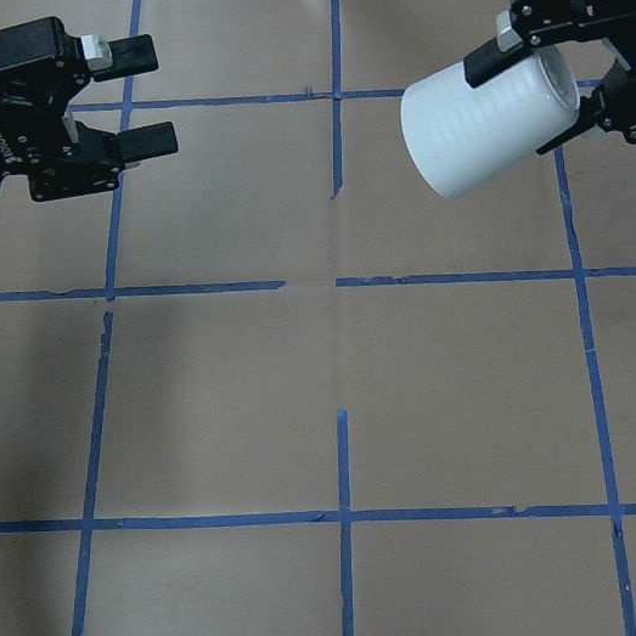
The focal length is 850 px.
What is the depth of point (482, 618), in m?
0.744
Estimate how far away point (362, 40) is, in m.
1.013
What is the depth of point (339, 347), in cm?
85.7
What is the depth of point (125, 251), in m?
0.912
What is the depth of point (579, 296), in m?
0.865
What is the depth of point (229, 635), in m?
0.746
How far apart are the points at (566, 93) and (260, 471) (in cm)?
47.2
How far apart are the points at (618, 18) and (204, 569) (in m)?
0.580
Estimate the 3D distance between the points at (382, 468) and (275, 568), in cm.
13.3
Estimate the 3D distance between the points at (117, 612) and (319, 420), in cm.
25.2
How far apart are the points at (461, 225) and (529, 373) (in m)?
0.176
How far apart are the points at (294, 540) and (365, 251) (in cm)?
30.6
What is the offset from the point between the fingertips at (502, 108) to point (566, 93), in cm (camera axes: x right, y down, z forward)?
3.3, -0.6, -1.3
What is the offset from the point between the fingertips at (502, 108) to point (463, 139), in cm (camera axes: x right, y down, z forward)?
-2.6, 2.1, -2.0
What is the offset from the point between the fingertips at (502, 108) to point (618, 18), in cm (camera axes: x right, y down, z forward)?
4.2, -2.9, -7.2
